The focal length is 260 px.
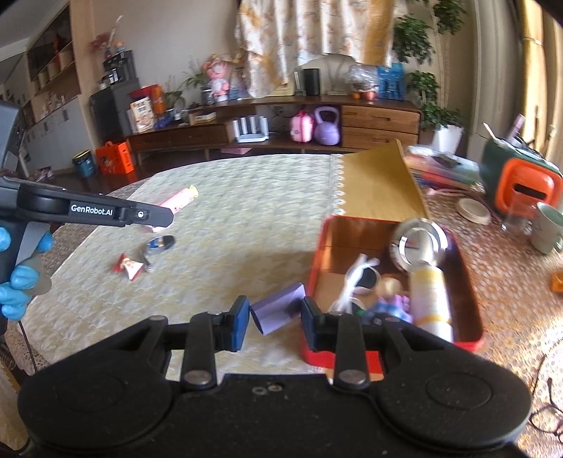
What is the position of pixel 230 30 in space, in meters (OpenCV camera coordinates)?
(-0.366, -1.656, 1.551)

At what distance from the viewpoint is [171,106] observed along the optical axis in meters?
2.129

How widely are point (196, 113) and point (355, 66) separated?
4.125ft

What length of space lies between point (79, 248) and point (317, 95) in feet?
5.886

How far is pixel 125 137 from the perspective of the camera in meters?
2.119

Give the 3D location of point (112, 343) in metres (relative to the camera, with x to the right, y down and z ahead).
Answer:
(-0.052, 0.033, 0.067)

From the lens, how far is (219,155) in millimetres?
2106

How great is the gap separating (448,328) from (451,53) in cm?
181.5

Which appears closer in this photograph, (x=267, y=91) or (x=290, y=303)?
(x=290, y=303)

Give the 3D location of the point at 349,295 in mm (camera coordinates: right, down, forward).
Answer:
(79, 60, 275)

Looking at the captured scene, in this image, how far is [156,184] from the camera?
65.0 centimetres

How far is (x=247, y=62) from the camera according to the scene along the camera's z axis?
1.600 metres

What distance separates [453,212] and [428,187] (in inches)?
3.64

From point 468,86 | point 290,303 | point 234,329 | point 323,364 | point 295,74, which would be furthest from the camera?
point 295,74

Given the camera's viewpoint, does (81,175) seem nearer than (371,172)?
No

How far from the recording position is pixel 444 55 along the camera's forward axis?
109.8cm

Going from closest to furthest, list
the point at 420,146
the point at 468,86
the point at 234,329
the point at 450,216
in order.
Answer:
the point at 234,329 → the point at 450,216 → the point at 420,146 → the point at 468,86

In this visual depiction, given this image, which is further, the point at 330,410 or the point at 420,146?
the point at 420,146

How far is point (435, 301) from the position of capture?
0.746 ft

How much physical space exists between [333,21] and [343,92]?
0.568 m

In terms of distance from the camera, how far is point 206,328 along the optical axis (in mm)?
83

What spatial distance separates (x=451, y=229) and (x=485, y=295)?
0.513 ft

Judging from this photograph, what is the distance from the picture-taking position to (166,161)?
2.203 m
